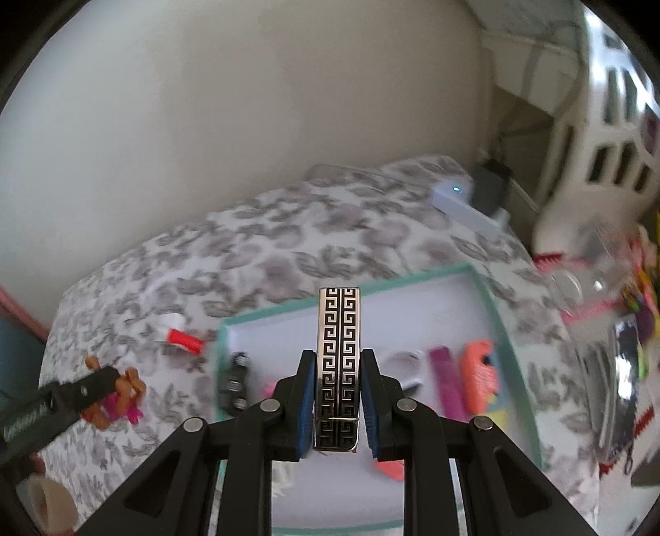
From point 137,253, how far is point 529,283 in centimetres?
74.9

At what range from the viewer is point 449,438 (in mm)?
64

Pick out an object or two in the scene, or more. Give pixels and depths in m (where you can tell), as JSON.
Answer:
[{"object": "pink bar", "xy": [447, 379], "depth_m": 0.212}, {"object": "tray", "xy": [486, 296], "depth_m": 0.231}, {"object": "blue light", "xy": [453, 193], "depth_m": 0.316}, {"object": "black toy car", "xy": [235, 383], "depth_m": 0.226}, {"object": "white ring", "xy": [406, 365]}, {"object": "white basket", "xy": [610, 123]}]

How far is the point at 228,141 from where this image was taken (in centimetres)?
38.7

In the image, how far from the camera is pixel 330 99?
1.164 ft

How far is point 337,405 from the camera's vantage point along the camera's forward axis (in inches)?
4.21

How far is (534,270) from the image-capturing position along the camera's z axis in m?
0.260

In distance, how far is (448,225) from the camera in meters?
0.324

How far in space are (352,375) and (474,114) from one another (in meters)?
0.556

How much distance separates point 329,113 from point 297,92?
7.2cm

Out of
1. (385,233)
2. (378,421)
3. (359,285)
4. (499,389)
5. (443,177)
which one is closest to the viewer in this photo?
(378,421)

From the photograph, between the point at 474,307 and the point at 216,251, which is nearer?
the point at 474,307

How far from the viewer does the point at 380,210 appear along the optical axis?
36.3 cm

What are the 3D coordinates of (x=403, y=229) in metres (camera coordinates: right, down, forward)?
(0.095, -0.084, 0.333)

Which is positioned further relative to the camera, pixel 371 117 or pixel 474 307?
pixel 371 117

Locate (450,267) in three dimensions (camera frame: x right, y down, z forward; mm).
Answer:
(125, -25, 254)

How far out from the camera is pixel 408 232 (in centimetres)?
33.0

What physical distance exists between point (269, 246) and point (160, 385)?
26.3 cm
